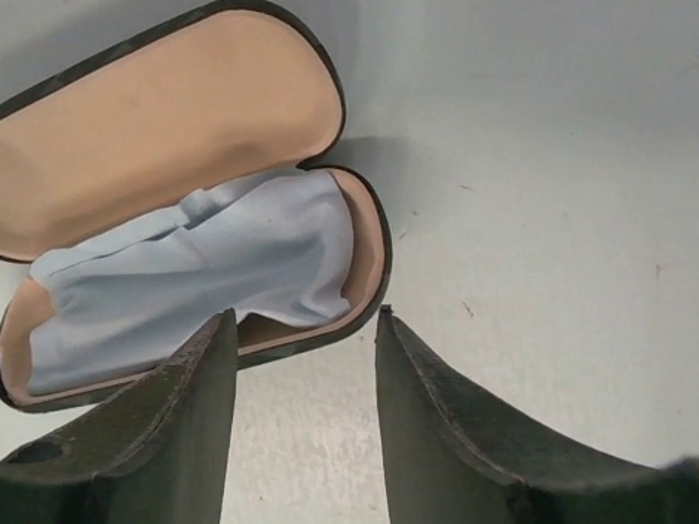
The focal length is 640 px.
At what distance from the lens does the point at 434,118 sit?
8.26 inches

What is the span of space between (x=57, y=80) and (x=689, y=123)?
0.196 m

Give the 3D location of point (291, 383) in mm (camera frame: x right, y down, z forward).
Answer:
(-22, 46, 243)

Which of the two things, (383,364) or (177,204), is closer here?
(383,364)

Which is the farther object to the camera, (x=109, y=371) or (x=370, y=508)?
(x=370, y=508)

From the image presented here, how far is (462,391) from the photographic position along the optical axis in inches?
3.89

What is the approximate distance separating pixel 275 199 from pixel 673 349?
0.135 metres

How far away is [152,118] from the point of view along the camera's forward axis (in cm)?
21.5

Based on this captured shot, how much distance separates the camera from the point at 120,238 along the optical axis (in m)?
0.225

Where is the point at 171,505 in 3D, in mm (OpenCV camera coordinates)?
(-21, 29, 75)

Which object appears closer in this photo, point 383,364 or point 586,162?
point 383,364

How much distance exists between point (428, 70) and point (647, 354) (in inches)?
4.52

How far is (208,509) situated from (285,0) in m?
0.169

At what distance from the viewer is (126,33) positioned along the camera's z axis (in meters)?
0.228

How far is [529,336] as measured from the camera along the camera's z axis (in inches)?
8.57

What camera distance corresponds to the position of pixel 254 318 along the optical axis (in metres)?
0.198

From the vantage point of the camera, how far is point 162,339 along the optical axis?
8.67 inches

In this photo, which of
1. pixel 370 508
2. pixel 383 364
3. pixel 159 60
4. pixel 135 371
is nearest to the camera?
pixel 383 364

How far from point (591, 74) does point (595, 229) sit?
0.155 ft

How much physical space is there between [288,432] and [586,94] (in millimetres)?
159

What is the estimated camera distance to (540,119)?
20.2 centimetres

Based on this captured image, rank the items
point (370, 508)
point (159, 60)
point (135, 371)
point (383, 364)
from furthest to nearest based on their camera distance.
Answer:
point (370, 508) > point (135, 371) > point (159, 60) > point (383, 364)

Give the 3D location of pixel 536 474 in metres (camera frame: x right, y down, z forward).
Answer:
(0.019, 0.021, 0.066)
